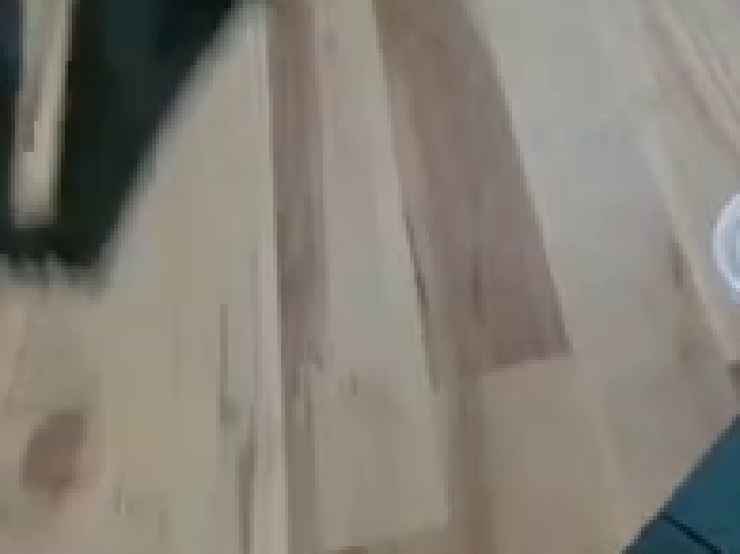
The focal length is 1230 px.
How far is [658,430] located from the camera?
35.6 centimetres

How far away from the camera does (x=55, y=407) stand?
0.416 m

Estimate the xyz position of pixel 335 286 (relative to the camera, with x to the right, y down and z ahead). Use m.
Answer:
(-0.009, 0.003, 0.427)

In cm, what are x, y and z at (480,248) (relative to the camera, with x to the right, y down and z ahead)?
(3.8, -1.0, 42.3)

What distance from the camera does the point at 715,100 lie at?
17.80 inches

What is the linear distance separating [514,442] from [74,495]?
12.5 cm

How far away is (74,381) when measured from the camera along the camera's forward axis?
1.384 feet

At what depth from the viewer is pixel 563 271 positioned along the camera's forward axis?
408 millimetres

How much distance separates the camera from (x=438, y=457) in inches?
14.51

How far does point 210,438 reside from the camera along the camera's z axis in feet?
1.290

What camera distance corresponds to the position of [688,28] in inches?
19.13

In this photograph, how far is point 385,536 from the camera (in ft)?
1.164

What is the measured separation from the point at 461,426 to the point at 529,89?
0.161 m

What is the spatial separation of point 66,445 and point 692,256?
0.649 feet

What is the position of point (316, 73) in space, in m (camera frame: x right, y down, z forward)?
(-0.019, -0.081, 0.512)

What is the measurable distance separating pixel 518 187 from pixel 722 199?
73 millimetres

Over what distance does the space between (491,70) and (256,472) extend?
0.194 m
